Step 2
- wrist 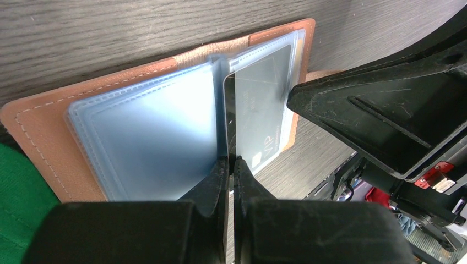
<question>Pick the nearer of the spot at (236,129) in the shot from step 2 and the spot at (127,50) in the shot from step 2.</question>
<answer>the spot at (127,50) in the shot from step 2</answer>
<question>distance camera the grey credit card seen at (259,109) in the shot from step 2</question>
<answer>15 cm</answer>
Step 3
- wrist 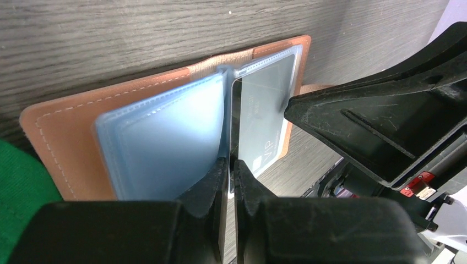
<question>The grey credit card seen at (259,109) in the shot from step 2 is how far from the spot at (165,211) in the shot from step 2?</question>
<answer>12 cm</answer>
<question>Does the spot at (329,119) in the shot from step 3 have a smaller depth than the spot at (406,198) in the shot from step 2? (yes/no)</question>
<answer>yes</answer>
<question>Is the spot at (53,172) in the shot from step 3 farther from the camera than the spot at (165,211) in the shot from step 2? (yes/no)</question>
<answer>yes</answer>
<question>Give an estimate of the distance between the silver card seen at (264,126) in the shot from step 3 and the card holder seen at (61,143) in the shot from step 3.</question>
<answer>11 cm</answer>
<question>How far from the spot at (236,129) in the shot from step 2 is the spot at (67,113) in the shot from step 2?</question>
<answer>8 cm</answer>
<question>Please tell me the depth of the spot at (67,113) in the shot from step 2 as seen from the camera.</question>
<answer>8 cm</answer>
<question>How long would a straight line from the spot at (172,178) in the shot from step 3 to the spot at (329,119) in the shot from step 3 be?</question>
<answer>10 cm</answer>
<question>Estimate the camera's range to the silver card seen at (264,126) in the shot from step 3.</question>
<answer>16 cm</answer>
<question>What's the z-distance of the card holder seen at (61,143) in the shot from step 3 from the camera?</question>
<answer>8 cm</answer>
